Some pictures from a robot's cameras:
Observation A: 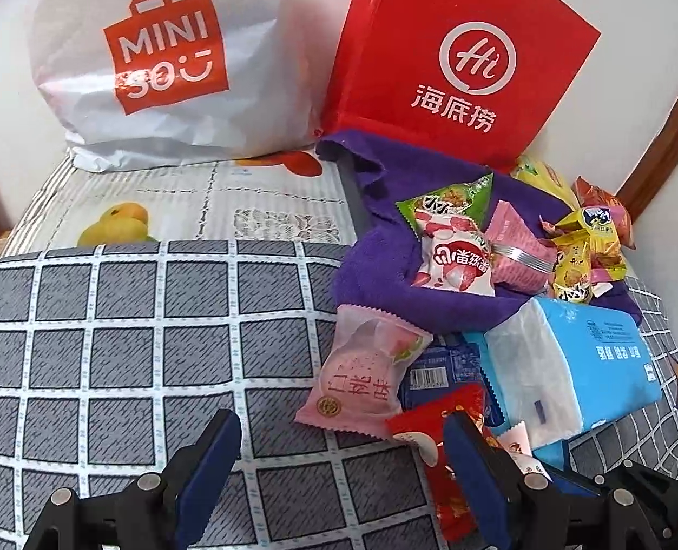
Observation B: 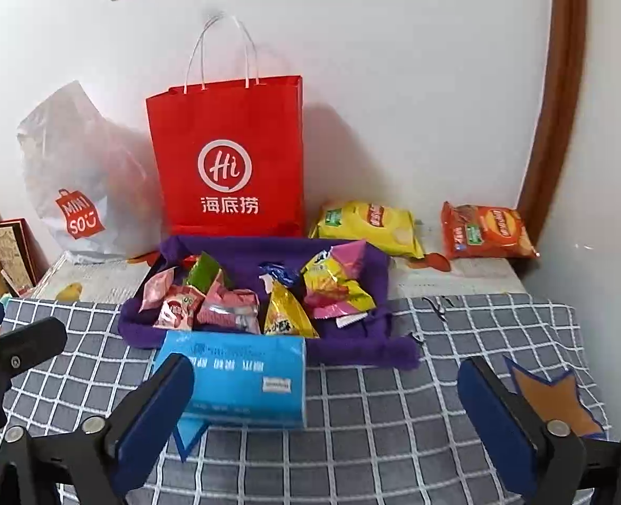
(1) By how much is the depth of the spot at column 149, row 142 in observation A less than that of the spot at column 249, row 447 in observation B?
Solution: 4 centimeters.
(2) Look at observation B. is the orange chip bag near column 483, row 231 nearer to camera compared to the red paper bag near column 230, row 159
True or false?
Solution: False.
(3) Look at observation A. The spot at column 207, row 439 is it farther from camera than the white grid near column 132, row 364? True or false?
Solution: False.
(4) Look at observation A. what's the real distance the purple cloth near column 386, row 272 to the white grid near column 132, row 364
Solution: 14 centimeters.
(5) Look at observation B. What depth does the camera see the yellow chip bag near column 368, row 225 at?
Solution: 53 centimeters.
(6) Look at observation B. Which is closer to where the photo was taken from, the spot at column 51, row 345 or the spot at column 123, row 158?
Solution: The spot at column 51, row 345.
